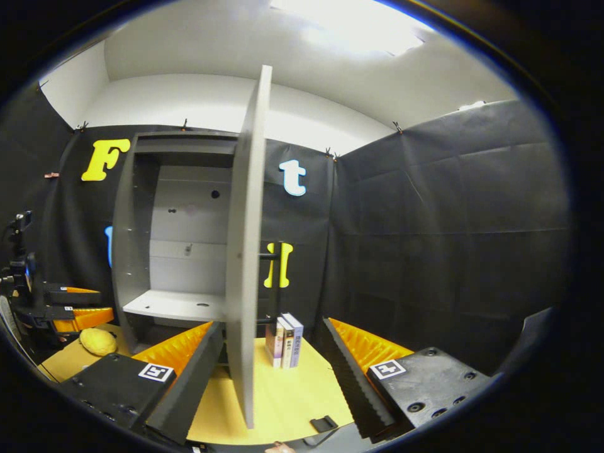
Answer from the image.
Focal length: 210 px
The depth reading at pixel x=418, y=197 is 76.1 centimeters.
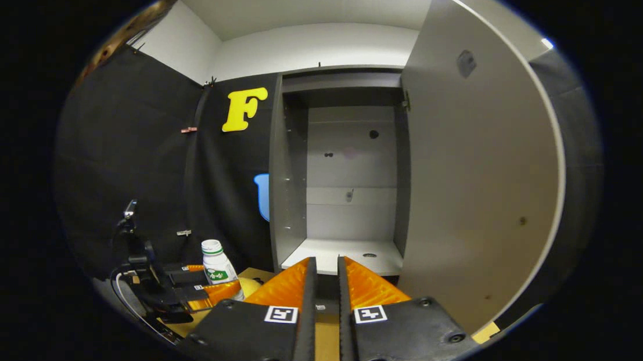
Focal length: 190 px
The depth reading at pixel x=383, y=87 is 41.7 centimeters.
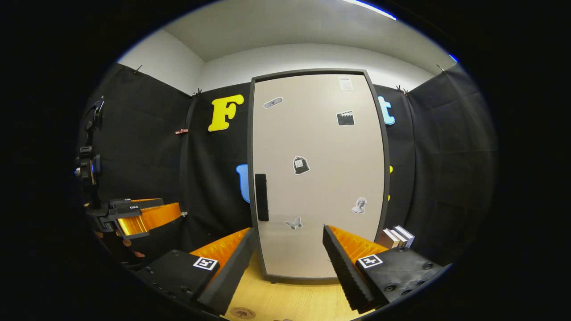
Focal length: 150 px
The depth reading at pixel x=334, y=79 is 29.6 centimeters.
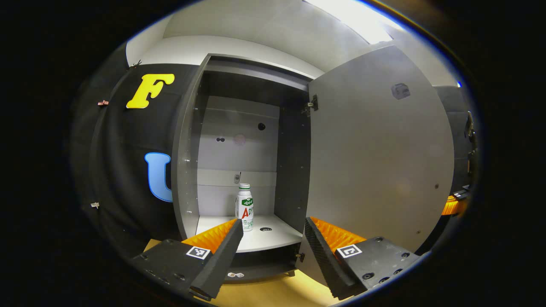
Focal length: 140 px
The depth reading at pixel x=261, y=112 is 64.6 centimeters.
